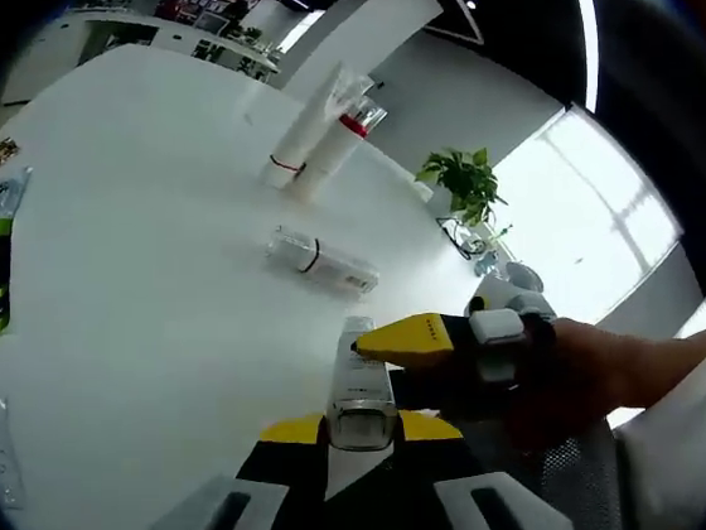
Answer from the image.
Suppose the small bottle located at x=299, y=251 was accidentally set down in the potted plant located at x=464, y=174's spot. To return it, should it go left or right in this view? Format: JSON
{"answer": "left"}
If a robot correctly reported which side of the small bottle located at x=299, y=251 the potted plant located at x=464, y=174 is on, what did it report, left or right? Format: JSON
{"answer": "right"}
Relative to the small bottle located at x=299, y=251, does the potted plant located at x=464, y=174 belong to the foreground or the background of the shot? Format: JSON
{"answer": "the background"}
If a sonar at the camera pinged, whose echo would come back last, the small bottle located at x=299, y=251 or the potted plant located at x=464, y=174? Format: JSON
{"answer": "the potted plant"}
